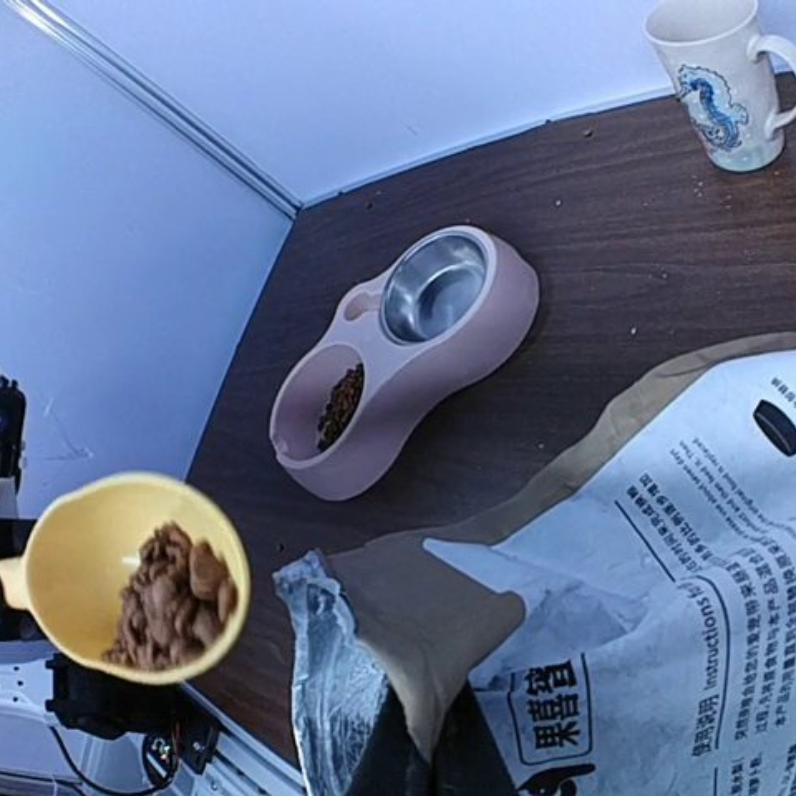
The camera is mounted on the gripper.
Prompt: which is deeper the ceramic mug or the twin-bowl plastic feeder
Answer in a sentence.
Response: I think the twin-bowl plastic feeder.

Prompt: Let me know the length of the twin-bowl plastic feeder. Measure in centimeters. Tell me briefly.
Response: around 29.2 cm

